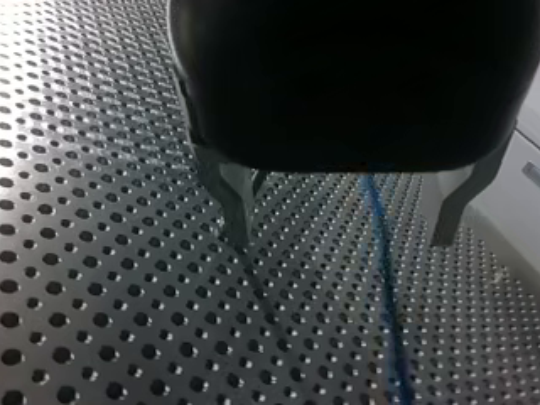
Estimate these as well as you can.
* **range the surface at (80,196) to the surface at (130,179):** 4.1 centimetres
* **Euclidean distance the surface at (125,260) to the surface at (117,137):** 13.4 centimetres
* **Distance (the surface at (14,336), the surface at (147,97)):** 29.2 centimetres
